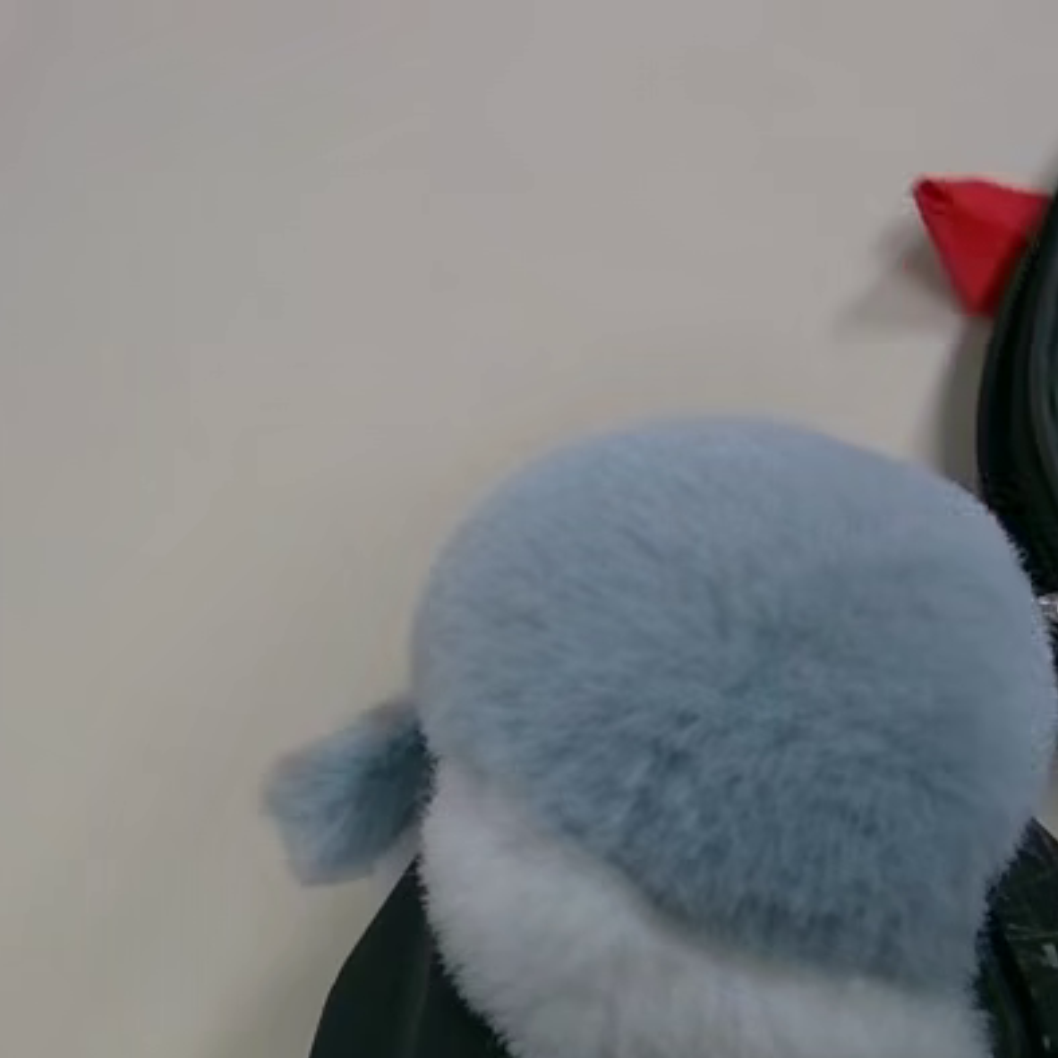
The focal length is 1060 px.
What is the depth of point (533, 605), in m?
0.071
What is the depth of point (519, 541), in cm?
7.4
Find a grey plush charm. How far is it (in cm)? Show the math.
Position in the image: (737, 696)
Endpoints: (498, 1032), (1044, 631)
Size in the image = sqrt((1044 - 498)^2 + (1032 - 631)^2) = 677 px
Real size ≈ 4.6 cm
Depth = focal length * real size / size in the image = 1060 * 4.6 / 677 = 7.2 cm
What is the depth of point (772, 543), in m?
0.071
